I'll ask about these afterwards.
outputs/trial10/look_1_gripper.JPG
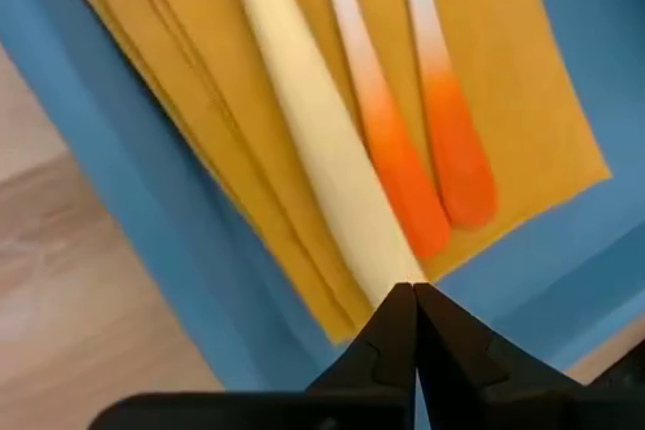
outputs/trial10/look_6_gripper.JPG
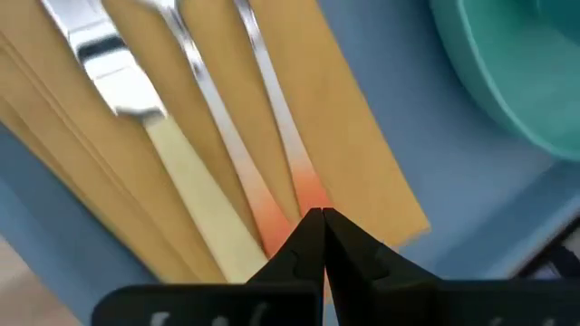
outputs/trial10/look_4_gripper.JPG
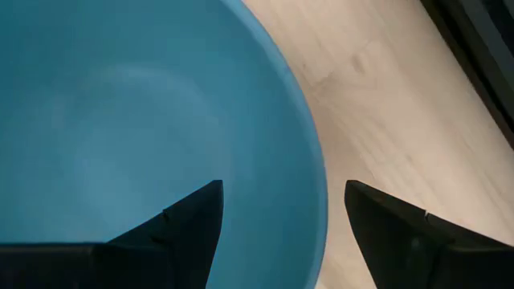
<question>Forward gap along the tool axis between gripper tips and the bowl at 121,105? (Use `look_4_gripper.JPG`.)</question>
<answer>Looks like 3.5 centimetres.</answer>
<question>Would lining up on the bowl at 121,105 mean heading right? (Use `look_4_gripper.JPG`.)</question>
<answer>No.</answer>
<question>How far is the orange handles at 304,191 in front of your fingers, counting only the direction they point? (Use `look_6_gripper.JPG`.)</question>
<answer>Close to 2.8 centimetres.</answer>
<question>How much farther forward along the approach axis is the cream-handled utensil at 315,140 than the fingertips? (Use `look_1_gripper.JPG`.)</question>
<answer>2.1 centimetres from the fingertips.</answer>
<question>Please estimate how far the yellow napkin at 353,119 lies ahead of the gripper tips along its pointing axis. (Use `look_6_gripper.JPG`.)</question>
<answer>Roughly 4.7 centimetres ahead of the tips.</answer>
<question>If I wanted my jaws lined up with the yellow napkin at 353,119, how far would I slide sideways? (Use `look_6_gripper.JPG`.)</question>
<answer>Looks like 2.0 centimetres right.</answer>
